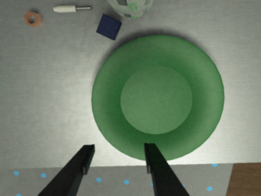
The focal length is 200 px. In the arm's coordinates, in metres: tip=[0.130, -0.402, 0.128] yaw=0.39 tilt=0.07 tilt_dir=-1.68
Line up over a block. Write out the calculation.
Block: pixel (108, 27)
Going straight down, the gripper lands at: (127, 98)
Error right in the picture ≈ -0.018 m
Error up in the picture ≈ 0.088 m
Picture right, in the arm's axes = (cos(yaw), sin(yaw)) = (cos(0.39), sin(0.39)) = (0.925, 0.380)
Picture up, in the arm's axes = (-sin(yaw), cos(yaw)) = (-0.380, 0.925)
Move = error right * picture right + error up * picture up = -0.018 * (0.925, 0.380) + 0.088 * (-0.380, 0.925) = (-0.050, 0.075) m
Goal = tip + move = (0.130, -0.402) + (-0.050, 0.075) = (0.080, -0.327) m
Distance to move = sqrt((-0.050)^2 + 0.075^2) = 0.090 m
Lined up already (within 0.02 m)? 0.090 >= 0.02, so no
